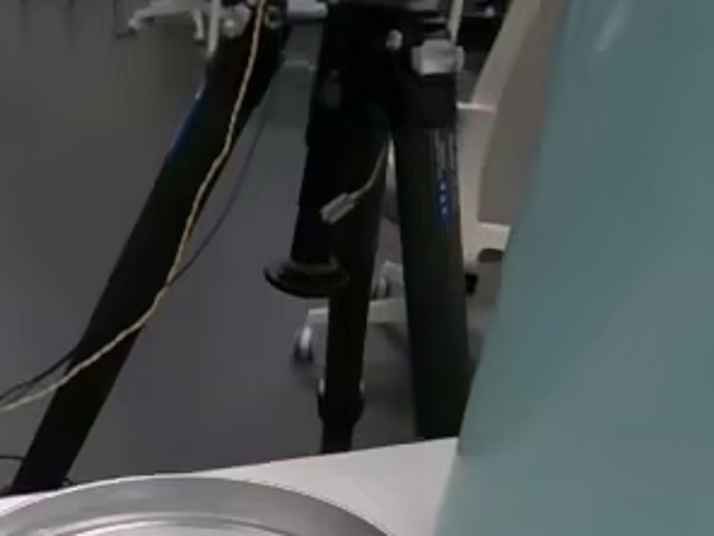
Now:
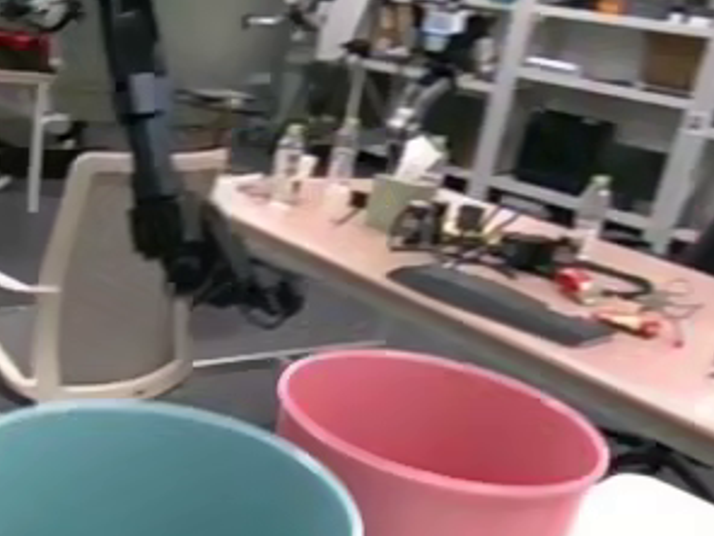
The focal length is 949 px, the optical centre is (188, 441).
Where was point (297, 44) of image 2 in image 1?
out of view
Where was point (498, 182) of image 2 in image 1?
out of view
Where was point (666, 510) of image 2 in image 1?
out of view
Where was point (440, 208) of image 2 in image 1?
out of view
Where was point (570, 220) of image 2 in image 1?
out of view
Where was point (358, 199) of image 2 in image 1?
out of view
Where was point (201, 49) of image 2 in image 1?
out of view
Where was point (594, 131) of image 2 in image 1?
out of view
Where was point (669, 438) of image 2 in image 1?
out of view
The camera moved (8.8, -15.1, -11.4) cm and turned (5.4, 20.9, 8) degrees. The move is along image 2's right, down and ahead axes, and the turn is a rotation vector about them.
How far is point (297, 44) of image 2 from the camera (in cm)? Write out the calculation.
Match in image 1: out of view, so can't triangulate
Estimated depth ~ 789.8 cm
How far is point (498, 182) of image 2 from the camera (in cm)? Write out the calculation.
Match in image 1: out of view, so can't triangulate
Estimated depth ~ 738.5 cm
